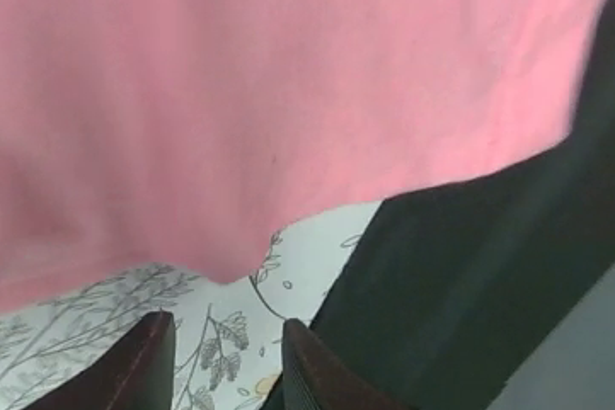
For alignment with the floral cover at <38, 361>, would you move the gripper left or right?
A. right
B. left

B. left

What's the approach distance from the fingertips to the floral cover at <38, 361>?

0.8cm

